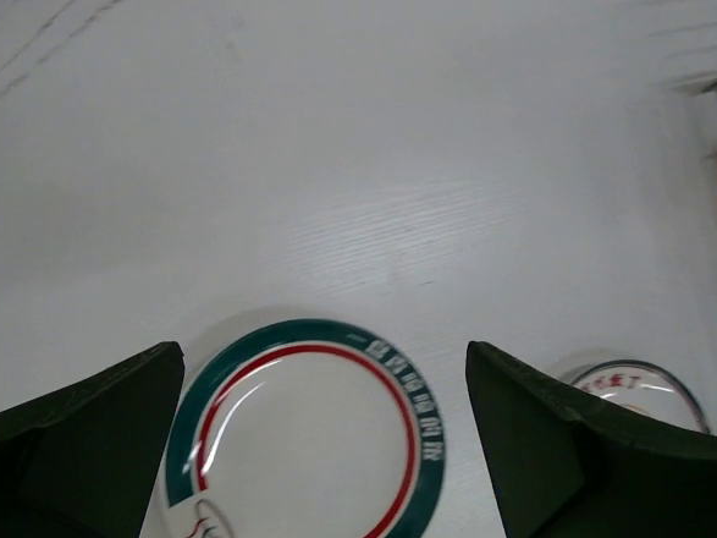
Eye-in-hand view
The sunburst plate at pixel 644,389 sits 14.7 in from the gripper's fingertips.
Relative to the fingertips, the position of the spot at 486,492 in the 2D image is lower.
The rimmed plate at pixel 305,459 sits 8.5 in from the gripper's fingertips.
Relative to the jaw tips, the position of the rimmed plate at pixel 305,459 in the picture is lower.
